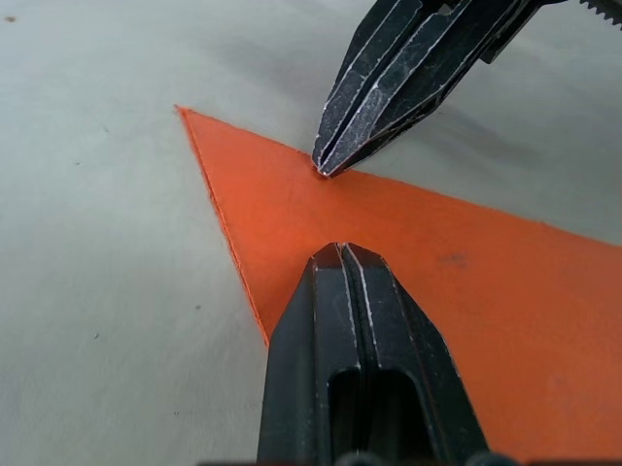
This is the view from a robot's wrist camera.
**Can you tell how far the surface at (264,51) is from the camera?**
14.0 cm

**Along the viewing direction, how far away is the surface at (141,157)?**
10.9 cm

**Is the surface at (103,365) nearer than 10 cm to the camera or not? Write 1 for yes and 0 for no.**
1

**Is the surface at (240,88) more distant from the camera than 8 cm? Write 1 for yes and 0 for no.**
1

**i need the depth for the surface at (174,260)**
9.6 cm

